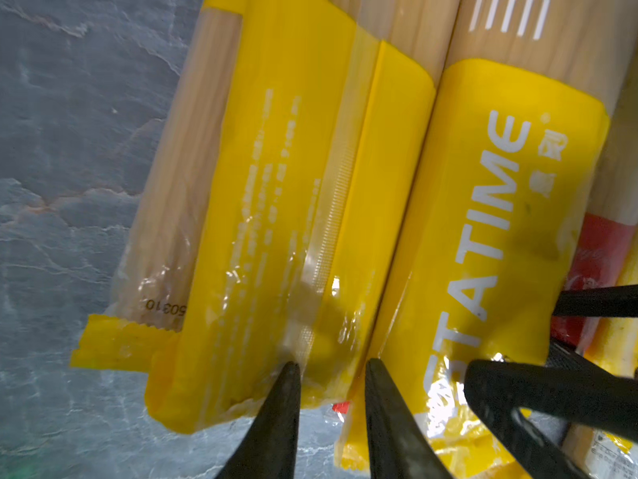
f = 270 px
**In this photo, does the surface at (175, 18) lie less than 0.24 meters from the point the shot was taken from?
A) Yes B) No**
A) Yes

**Is the surface at (117, 248) nearer the camera than the surface at (293, 410) is?
A) No B) Yes**
A) No

**Out of the surface at (455, 44) and the surface at (611, 336), which is closer in?
A) the surface at (611, 336) B) the surface at (455, 44)**
B) the surface at (455, 44)

